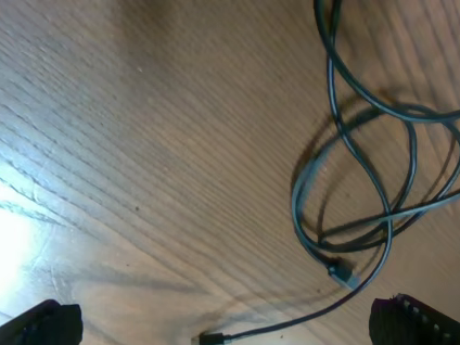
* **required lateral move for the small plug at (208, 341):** Left
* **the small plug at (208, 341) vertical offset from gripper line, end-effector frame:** 0.162 metres down
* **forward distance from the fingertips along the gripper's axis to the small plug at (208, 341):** 0.135 metres
